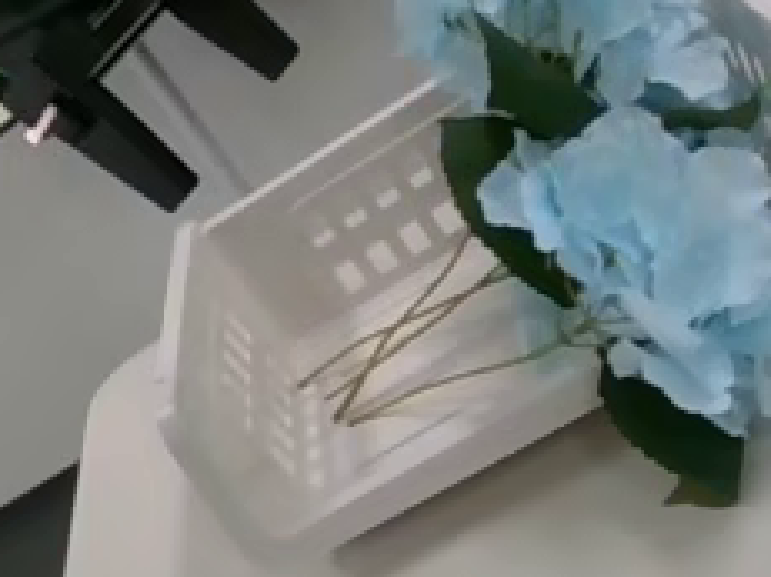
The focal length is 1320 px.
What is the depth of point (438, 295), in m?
0.827
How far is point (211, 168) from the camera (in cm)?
244.8
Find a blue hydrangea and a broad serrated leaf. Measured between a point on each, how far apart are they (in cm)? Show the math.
Blue hydrangea: at (695, 278), depth ~ 53.3 cm
Broad serrated leaf: at (702, 461), depth ~ 54.8 cm
Difference across the image ~ 7.7 cm
Depth difference = 54.8 - 53.3 = 1.5 cm
Distance = sqrt(difference across the image**2 + depth difference**2) = sqrt(7.7**2 + 1.5**2) = 7.8 cm
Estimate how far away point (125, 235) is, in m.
2.548
